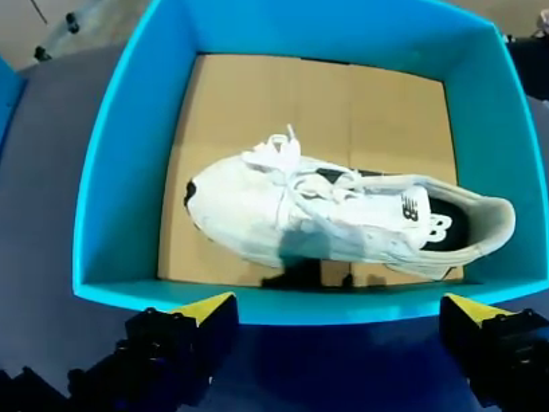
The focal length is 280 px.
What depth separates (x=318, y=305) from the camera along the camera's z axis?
6.90 inches

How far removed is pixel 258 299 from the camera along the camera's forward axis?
7.83 inches

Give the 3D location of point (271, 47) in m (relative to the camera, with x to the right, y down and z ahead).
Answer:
(-0.013, -0.200, 0.321)

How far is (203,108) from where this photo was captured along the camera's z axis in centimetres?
32.2

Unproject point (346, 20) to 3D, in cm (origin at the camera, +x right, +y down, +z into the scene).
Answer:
(7.0, -20.9, 26.1)

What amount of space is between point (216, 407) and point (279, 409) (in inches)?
2.82

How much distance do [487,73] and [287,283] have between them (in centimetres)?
33.0

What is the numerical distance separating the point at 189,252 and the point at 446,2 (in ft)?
6.521

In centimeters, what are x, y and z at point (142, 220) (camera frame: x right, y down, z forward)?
(-13.0, 1.5, 25.6)

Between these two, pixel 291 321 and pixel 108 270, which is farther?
pixel 108 270

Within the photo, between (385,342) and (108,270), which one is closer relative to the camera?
(108,270)

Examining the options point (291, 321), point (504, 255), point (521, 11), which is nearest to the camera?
point (291, 321)

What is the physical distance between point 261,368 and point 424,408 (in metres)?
0.210

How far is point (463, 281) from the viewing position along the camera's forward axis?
0.272 m

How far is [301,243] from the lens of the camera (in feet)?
0.722

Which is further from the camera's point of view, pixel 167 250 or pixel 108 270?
pixel 167 250

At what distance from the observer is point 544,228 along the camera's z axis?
0.160m

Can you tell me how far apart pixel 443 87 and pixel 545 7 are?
6.302 feet

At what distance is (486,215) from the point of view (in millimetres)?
197

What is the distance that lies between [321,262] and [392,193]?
0.379 feet

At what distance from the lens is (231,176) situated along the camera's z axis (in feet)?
0.790

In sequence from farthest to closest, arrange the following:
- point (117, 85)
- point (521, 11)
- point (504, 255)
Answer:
point (521, 11) > point (504, 255) > point (117, 85)

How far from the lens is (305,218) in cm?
20.9
